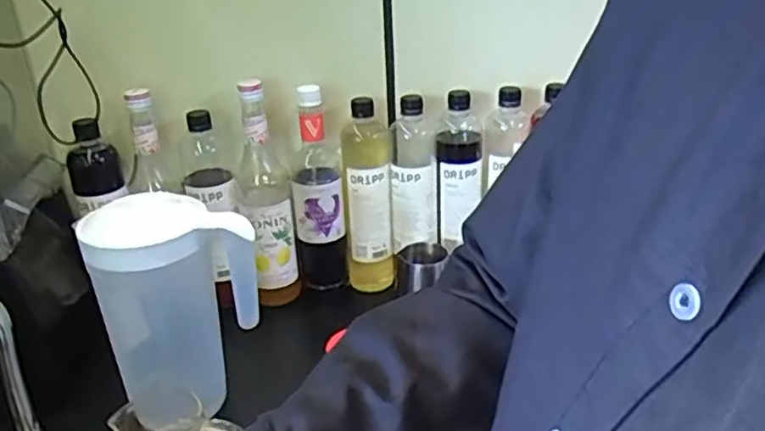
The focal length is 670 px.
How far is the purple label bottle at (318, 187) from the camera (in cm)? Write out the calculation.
Edge pixels: (308, 84), (325, 290)
Actual span ≈ 28.7 cm
Span in the image = √((325 − 308)² + (290 − 84)²) = 207 px
Distance from the camera = focal length × actual span / span in the image = 670 × 28.7 / 207 = 92.9 cm
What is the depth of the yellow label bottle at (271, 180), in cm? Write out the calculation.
Edge pixels: (249, 79), (277, 306)
Actual span ≈ 30.6 cm
Span in the image = √((277 − 249)² + (306 − 79)²) = 229 px
Distance from the camera = focal length × actual span / span in the image = 670 × 30.6 / 229 = 89.5 cm
